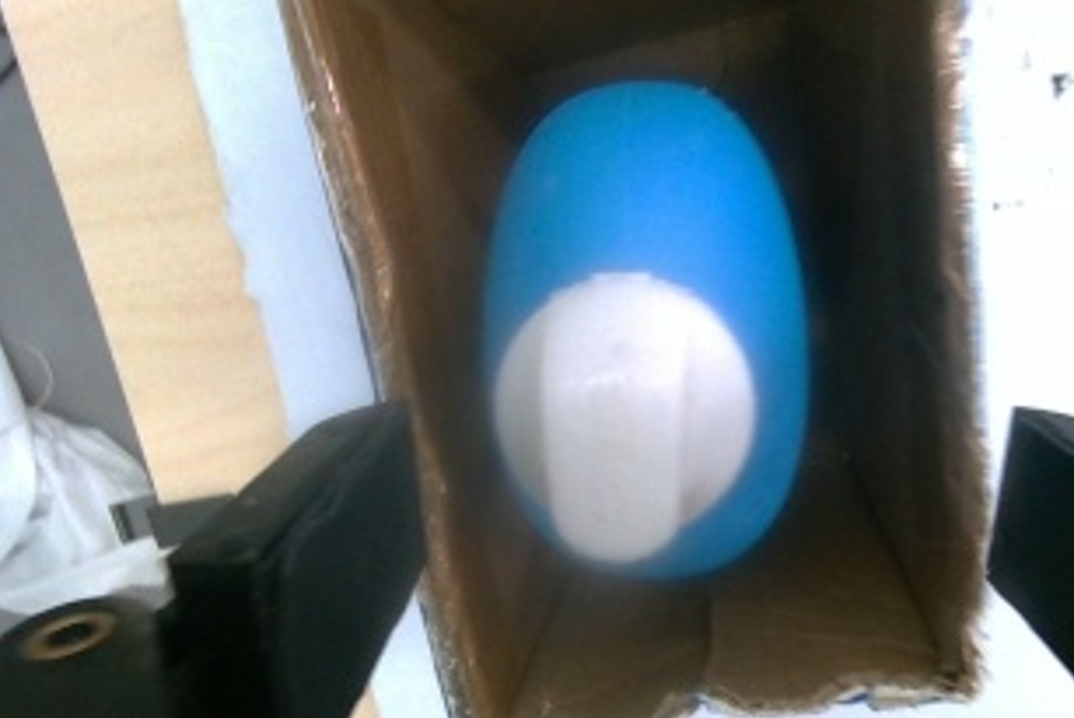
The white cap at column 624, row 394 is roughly 32 mm across.
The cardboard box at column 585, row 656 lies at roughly 166 mm from the camera.
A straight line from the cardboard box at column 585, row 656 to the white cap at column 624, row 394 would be 96 mm long.
